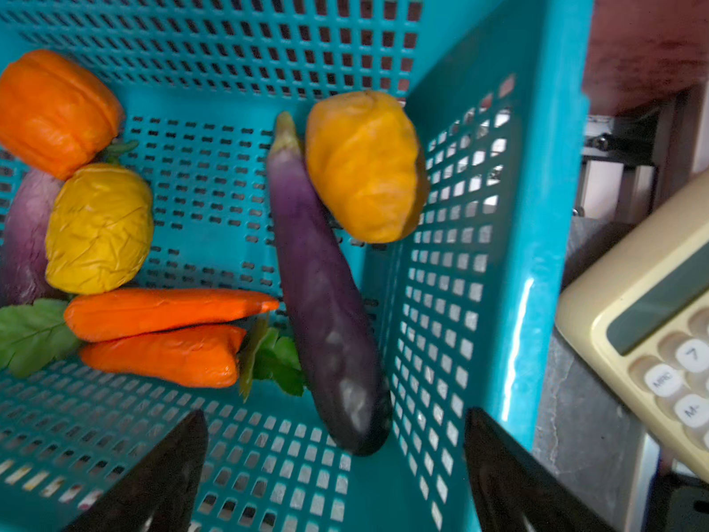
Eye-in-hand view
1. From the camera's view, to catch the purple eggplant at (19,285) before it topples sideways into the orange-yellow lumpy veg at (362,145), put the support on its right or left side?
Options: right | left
right
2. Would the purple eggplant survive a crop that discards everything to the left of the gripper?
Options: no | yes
no
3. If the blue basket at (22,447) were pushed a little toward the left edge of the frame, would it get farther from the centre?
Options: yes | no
yes
